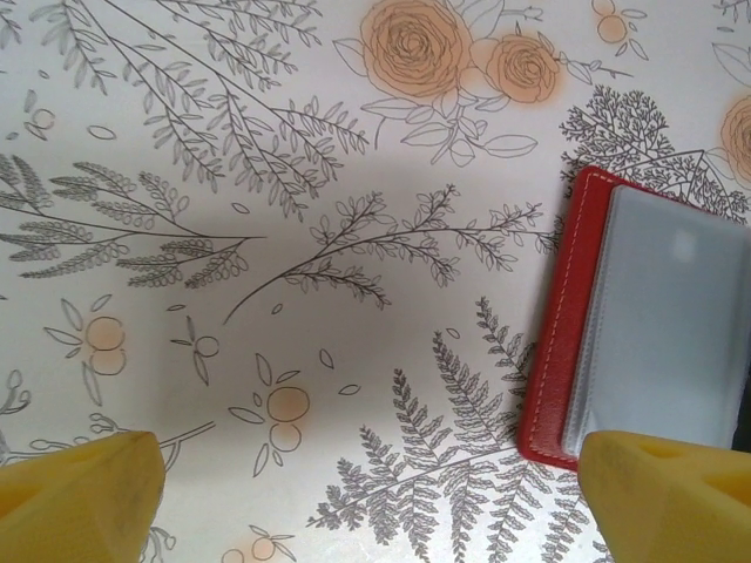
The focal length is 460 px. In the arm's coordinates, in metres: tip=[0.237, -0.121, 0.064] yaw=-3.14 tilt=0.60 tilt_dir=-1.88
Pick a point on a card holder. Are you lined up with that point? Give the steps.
Card holder: at (665, 339)
Where the gripper would land if lowered vertically: (352, 409)
Gap right in the picture ≈ 0.112 m
Gap up in the picture ≈ 0.020 m
Picture right, in the arm's axes = (cos(yaw), sin(yaw)) = (cos(-3.14), sin(-3.14)) = (-1.000, -0.002)
Picture up, in the arm's axes = (-sin(yaw), cos(yaw)) = (0.002, -1.000)
Move = gap right · picture right + gap up · picture up = 0.112 · (-1.000, -0.002) + 0.020 · (0.002, -1.000) = (-0.112, -0.020) m
New position = tip + move = (0.237, -0.121) + (-0.112, -0.020) = (0.125, -0.141) m
Distance to move = √((-0.112)² + (-0.020)²) = 0.114 m
Lined up (within 0.02 m)? 0.114 ≥ 0.02, so no
